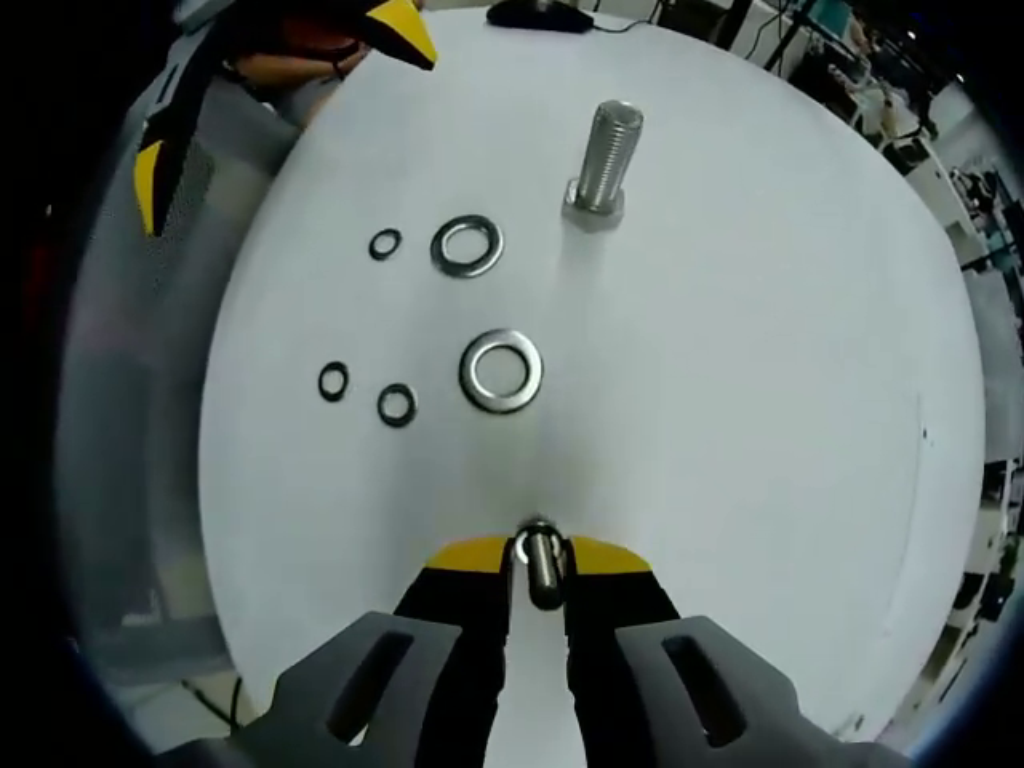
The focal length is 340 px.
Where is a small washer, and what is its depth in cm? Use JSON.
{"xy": [389, 391], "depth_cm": 14.2}
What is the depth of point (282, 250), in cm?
15.4
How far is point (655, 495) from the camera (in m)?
0.139
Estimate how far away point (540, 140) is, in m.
0.164
